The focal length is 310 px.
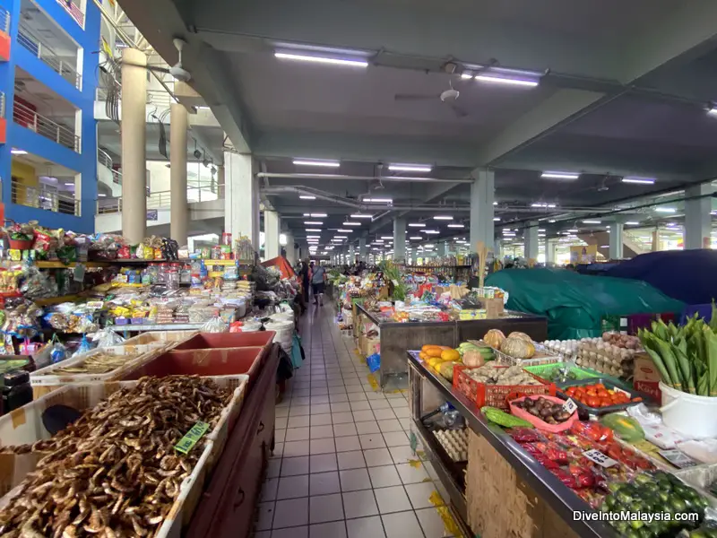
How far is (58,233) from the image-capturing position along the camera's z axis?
12.1 feet

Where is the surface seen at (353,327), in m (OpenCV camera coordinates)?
(-0.11, 1.35, 7.20)

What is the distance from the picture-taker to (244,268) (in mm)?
5613

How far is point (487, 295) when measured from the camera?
4.64 metres

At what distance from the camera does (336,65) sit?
16.0 ft

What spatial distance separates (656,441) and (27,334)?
4976 mm

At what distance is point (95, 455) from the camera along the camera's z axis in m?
1.13

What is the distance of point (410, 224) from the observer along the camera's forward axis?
18953 millimetres

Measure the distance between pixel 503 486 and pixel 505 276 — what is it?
187 inches

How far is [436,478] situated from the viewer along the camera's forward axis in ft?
8.40

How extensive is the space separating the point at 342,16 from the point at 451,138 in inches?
192

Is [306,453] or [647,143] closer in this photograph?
[306,453]

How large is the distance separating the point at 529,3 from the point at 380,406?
5377 mm

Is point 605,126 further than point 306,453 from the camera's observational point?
Yes

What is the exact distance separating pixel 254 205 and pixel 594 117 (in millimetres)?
7836

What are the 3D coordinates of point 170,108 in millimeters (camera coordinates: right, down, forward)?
(-5925, -5076, 9914)

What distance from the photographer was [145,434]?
4.14 feet

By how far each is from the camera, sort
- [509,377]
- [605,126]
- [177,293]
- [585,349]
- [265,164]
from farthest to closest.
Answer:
1. [265,164]
2. [605,126]
3. [177,293]
4. [585,349]
5. [509,377]

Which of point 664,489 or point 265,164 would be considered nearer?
point 664,489

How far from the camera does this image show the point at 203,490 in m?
1.14

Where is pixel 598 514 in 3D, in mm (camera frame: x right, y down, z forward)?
(807, 825, 1058)

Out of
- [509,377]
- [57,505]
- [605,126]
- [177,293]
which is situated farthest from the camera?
[605,126]

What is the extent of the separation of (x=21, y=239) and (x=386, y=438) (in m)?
4.29
